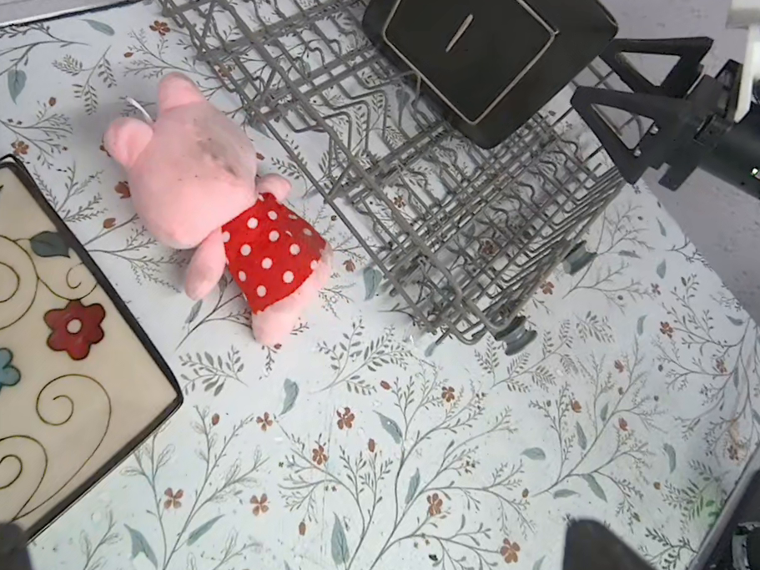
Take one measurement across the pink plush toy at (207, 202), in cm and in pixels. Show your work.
True size: about 18.7 cm
Opposite edges: (134, 117), (302, 313)
Size in the image = sqrt((302 - 134)^2 + (313 - 117)^2) = 258 px
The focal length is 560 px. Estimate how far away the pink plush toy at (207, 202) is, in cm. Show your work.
Depth = focal length * true size / size in the image = 560 * 18.7 / 258 = 40.6 cm
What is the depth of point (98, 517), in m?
0.37
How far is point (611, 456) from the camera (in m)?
0.54
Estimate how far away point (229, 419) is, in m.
0.43
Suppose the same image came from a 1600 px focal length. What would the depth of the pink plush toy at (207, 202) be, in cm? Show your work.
Depth = focal length * true size / size in the image = 1600 * 18.7 / 258 = 116.0 cm
